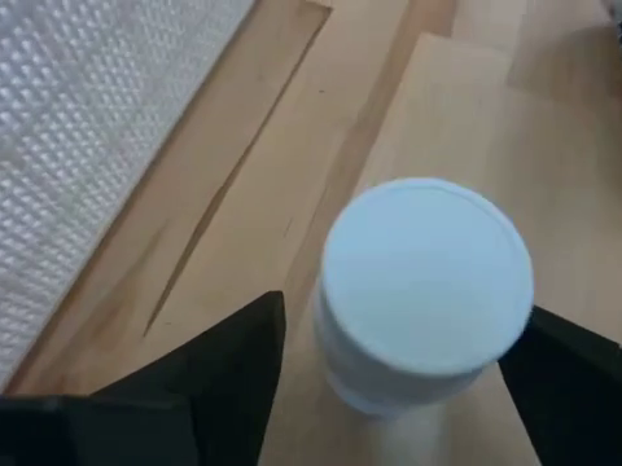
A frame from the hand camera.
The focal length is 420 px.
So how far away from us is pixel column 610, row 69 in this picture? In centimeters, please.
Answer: 17.5 cm
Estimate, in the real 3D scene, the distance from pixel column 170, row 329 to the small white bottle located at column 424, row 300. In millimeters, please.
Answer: 96 mm
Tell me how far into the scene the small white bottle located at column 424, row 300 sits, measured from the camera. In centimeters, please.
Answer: 6.0 cm
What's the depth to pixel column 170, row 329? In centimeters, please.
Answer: 13.3 cm
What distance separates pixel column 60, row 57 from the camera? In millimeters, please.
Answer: 110 mm
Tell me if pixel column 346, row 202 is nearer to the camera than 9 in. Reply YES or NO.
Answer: YES
